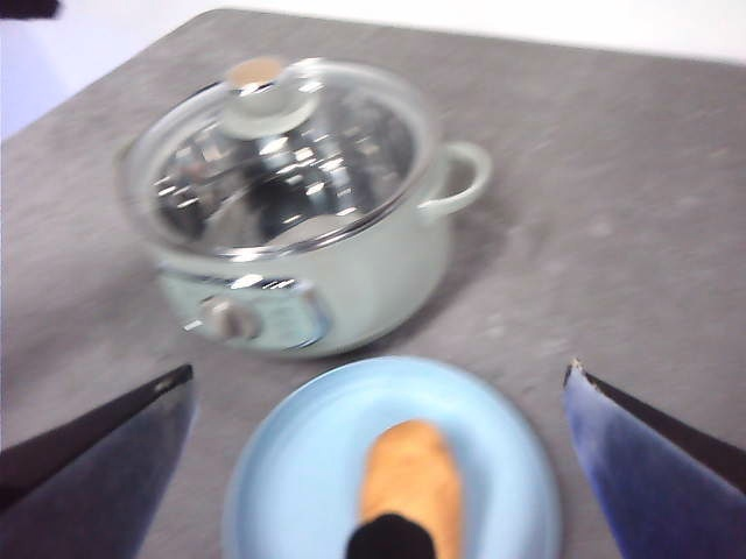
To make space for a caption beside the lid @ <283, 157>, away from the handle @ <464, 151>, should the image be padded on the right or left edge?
Left.
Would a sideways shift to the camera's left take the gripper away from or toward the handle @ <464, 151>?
Away from.
